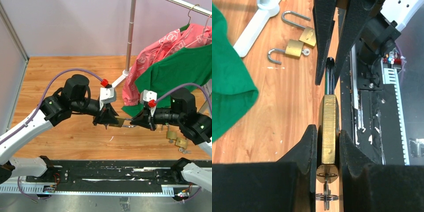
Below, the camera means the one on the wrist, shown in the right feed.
Q1. Is the point at (349, 111) in excess of 90 cm from the lens?
A1. no

Q2. which one is more distant the point at (304, 113) or the point at (297, 30)
A2. My answer is the point at (297, 30).

Q3. What's the camera's distance to the point at (419, 71)?
A3. Depth: 52.8 cm.

Q4. i need the depth for the point at (266, 106)
A4. Estimated at 45.7 cm.

Q5. Does the point at (309, 159) fall at a range of less than 20 cm from the camera?
A5. yes

Q6. Let me know the depth of the point at (337, 121).
A6. Its depth is about 13.2 cm.

Q7. how far is it the point at (309, 159) to the point at (297, 30)
A7. Somewhere around 51.7 cm.

